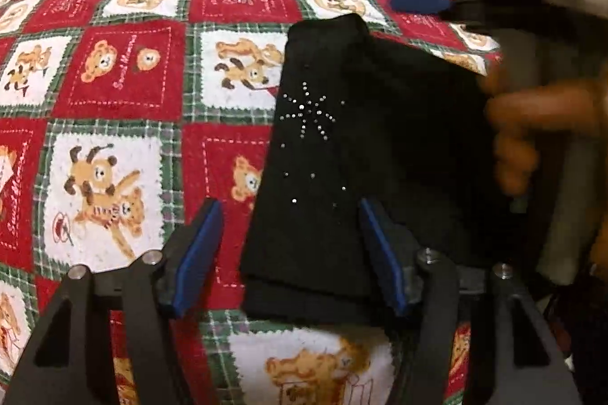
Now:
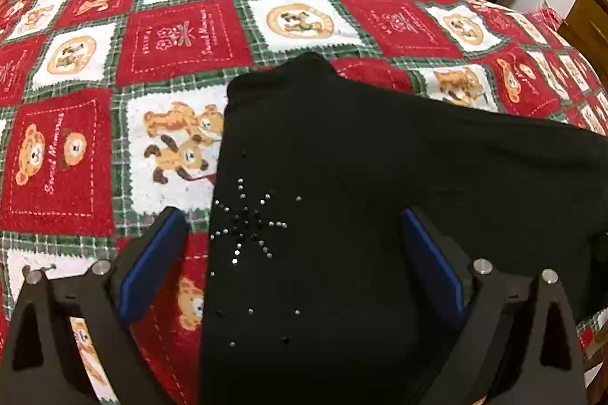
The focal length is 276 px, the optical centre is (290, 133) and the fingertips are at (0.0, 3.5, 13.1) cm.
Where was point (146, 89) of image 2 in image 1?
[217, 26]
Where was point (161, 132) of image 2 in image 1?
[231, 56]
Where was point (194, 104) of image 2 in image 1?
[257, 42]
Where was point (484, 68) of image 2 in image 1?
[483, 59]
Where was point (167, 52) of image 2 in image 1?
[232, 6]
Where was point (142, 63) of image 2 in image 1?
[211, 9]
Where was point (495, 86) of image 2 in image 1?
[490, 72]
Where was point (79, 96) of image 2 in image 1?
[154, 24]
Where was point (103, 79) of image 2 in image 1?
[176, 16]
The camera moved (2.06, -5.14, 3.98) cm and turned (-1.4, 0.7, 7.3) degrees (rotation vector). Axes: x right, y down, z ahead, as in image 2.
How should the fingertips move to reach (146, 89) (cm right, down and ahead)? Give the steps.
In image 1: (217, 26)
Lens distortion: large, but it has little effect on this depth
Corrected for the turn = (217, 26) rotated by (1.4, -0.7, -7.3) degrees = (199, 28)
Parallax in y = 28 - 89 = -61 px
Pixels from centre = 28 - 133 = -105 px
Depth = (focal length * move down - pixels from centre * move ahead) / parallax = (276 * (-5.14) - (-105) * 3.98) / (-61) = (-1418.64 - (-417.9)) / (-61) = -1000.74 / (-61) = 16.4 cm
Right of the camera: about -9.6 cm
Down from the camera: about -2.9 cm
From the fingertips = (right, down, depth) - fingertips = (-9.6, -2.9, 16.4) - (0.0, 3.5, 13.1) = (-9.6, -6.4, 3.3) cm
Between the fingers? no
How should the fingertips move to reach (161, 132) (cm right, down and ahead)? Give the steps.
In image 1: (231, 56)
Lens distortion: small
Corrected for the turn = (231, 56) rotated by (1.4, -0.7, -7.3) degrees = (217, 57)
Parallax in y = 57 - 132 = -75 px
Pixels from centre = 57 - 133 = -76 px
Depth = (focal length * move down - pixels from centre * move ahead) / parallax = (276 * (-5.14) - (-76) * 3.98) / (-75) = (-1418.64 - (-302.48)) / (-75) = -1116.16 / (-75) = 14.9 cm
Right of the camera: about -7.5 cm
Down from the camera: about 0.0 cm
From the fingertips = (right, down, depth) - fingertips = (-7.5, 0.0, 14.9) - (0.0, 3.5, 13.1) = (-7.5, -3.5, 1.8) cm
Between the fingers? no
